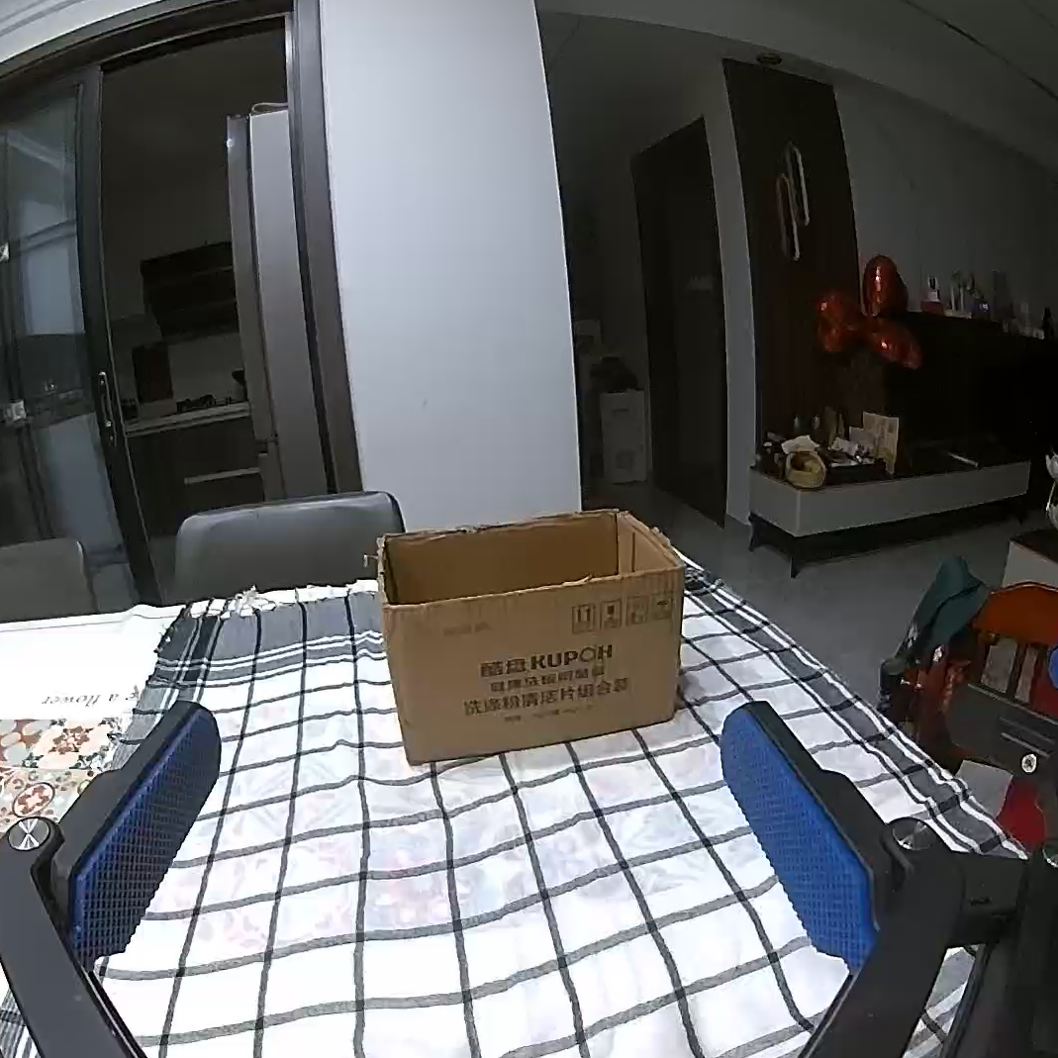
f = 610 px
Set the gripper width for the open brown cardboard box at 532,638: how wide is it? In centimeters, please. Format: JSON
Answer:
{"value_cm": 23.0}
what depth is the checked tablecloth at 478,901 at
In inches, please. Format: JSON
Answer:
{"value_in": 13.5}
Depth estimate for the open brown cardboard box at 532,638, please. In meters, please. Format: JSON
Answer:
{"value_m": 0.448}
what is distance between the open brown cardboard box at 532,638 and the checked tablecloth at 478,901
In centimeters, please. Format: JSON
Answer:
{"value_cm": 19.5}
